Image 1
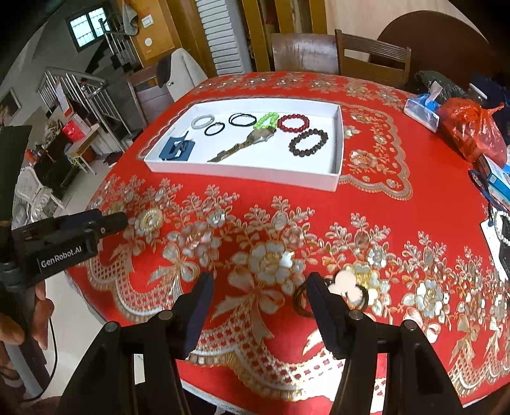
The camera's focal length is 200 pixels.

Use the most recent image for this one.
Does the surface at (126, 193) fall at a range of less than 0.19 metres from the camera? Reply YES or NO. NO
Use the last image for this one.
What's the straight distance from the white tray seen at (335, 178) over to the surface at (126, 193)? around 0.373 metres
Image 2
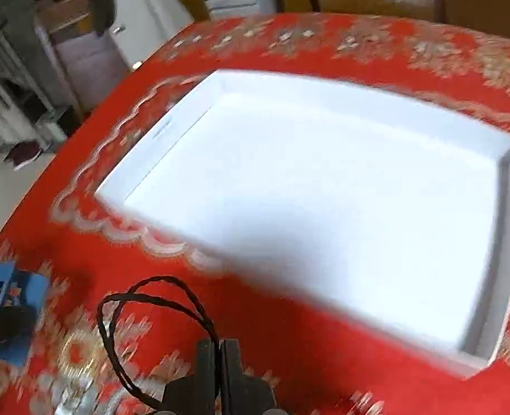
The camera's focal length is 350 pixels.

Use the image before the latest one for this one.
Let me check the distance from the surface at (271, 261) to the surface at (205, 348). around 0.122 metres
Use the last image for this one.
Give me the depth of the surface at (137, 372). around 0.215 metres
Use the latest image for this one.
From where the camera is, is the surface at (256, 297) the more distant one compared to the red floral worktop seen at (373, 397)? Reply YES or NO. YES
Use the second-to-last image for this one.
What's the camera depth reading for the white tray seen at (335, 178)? around 0.226 metres
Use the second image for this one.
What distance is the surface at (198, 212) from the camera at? around 0.295 metres
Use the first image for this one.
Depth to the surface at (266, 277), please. around 0.209 metres
